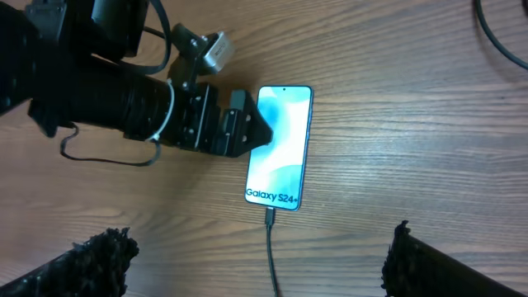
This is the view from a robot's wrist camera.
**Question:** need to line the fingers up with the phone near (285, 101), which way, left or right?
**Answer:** Should be right.

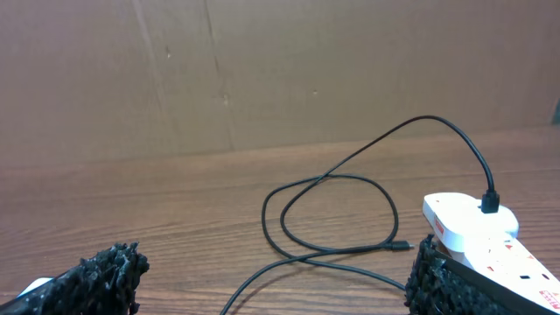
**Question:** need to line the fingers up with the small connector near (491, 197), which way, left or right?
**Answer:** Should be right.

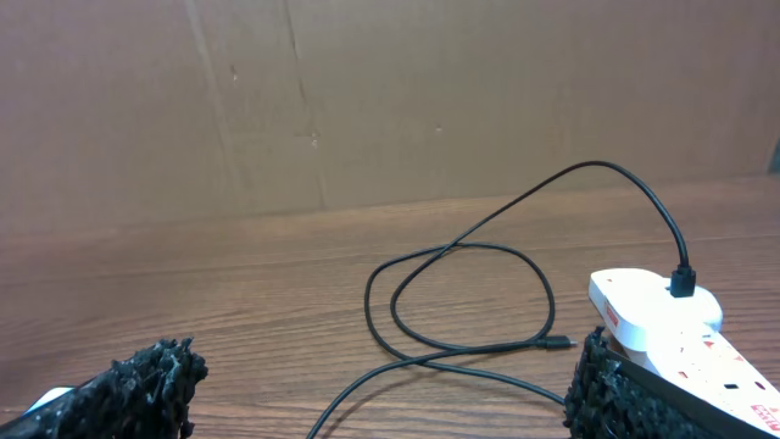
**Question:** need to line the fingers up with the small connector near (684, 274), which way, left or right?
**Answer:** Should be right.

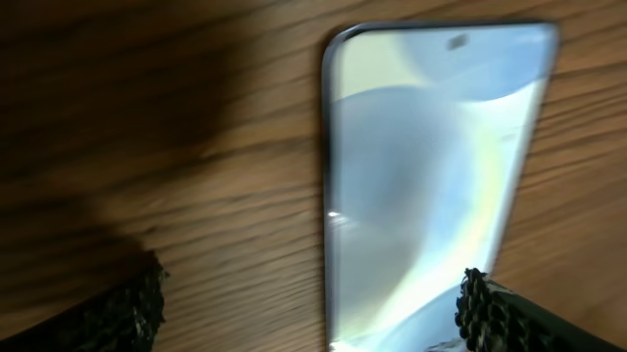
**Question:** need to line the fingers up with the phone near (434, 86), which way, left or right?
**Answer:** Should be right.

